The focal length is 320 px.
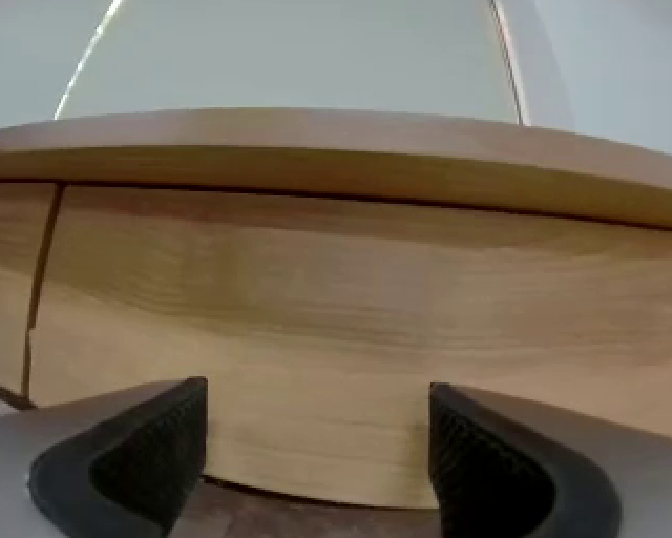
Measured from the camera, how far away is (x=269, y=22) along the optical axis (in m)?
0.960

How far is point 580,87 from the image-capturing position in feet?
2.426

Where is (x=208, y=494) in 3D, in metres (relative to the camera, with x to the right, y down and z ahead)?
(-0.232, 0.438, 0.523)

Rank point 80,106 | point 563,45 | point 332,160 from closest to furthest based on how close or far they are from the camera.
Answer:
point 332,160 → point 563,45 → point 80,106

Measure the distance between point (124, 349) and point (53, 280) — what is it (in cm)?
5.5

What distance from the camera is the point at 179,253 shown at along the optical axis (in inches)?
4.78

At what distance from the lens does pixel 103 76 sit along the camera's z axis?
2.964 ft

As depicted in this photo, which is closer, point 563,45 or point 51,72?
point 563,45

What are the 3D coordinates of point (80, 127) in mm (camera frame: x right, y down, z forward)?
(-107, -57, 100)

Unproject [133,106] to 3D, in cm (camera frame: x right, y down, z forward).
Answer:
(-71.4, -55.7, 89.0)

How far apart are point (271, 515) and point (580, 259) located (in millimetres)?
629

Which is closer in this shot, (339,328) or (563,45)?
(339,328)

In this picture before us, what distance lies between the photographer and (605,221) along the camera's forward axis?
0.383 ft

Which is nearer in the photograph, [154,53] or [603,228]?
[603,228]

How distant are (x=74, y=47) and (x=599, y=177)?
176.3 cm

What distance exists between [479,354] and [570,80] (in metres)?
1.086

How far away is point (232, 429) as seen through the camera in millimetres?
114

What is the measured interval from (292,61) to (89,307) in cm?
109.7

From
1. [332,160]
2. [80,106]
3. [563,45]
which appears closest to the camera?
[332,160]

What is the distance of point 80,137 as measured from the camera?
100mm

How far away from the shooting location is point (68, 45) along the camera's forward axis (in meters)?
0.923

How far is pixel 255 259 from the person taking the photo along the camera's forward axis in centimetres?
12.0

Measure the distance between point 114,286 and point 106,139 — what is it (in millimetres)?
63
